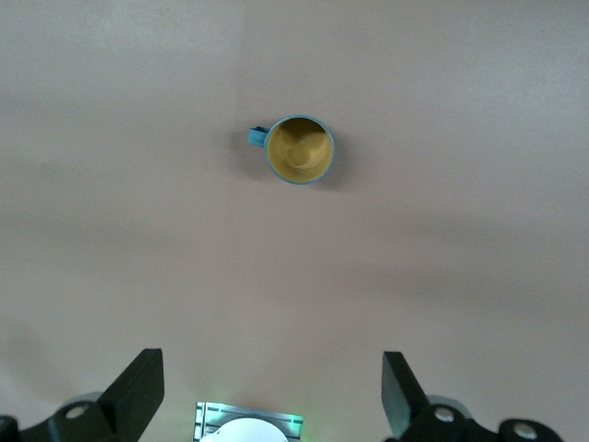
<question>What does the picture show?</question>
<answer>A mug with a blue rim and handle and a yellowish inside sits on a plain pale surface, with dark gripper fingers at the bottom corners and part of a white, green-lit device between them.</answer>
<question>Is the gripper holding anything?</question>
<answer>No, nothing is between its fingers.</answer>
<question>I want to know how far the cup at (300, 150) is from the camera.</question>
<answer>~21.1 inches</answer>
